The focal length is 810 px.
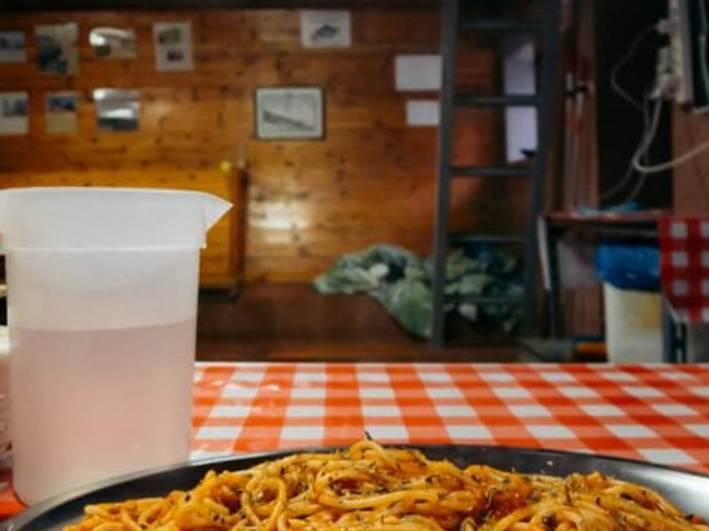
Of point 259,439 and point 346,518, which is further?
point 259,439

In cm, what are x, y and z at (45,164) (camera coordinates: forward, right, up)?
(793, -294, 94)

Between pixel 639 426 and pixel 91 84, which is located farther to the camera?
pixel 91 84

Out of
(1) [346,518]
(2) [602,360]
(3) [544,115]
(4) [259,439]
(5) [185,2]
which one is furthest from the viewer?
(5) [185,2]

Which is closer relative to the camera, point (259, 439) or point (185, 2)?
point (259, 439)

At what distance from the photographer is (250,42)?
26.2 ft

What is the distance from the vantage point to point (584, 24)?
5.78m

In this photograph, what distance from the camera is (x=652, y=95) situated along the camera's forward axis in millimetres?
4611

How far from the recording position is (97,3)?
25.8 ft

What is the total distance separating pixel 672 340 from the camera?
295 cm

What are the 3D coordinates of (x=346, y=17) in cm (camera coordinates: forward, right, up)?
(799, -7, 232)

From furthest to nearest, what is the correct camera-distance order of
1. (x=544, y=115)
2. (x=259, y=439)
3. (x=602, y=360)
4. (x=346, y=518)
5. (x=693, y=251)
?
(x=544, y=115), (x=602, y=360), (x=693, y=251), (x=259, y=439), (x=346, y=518)

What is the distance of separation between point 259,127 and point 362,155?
1.01 meters

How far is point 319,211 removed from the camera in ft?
26.2

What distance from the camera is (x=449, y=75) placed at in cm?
541

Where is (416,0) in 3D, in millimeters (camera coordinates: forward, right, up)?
(7893, 580, 2444)

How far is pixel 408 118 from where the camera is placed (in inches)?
314

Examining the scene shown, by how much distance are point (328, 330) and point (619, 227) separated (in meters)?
3.18

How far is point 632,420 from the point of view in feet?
3.67

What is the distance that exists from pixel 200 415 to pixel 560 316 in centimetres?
396

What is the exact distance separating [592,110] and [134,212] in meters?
5.19

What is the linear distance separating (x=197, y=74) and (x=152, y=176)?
149 centimetres

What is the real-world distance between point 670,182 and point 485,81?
11.2 ft
